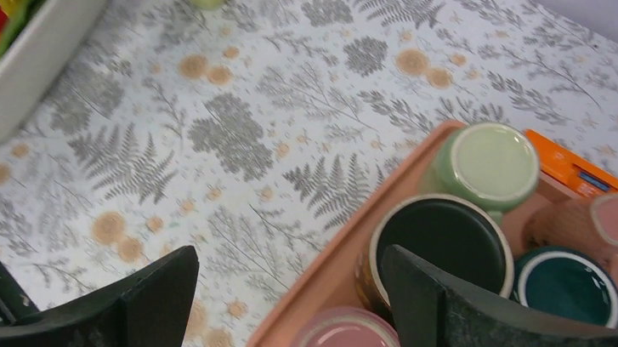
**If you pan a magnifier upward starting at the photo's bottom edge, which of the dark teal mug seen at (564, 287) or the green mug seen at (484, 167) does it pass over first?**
the dark teal mug

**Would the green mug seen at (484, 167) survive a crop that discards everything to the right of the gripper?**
no

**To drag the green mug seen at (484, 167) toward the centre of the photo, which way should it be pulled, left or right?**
left

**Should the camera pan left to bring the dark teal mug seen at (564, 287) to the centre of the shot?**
no

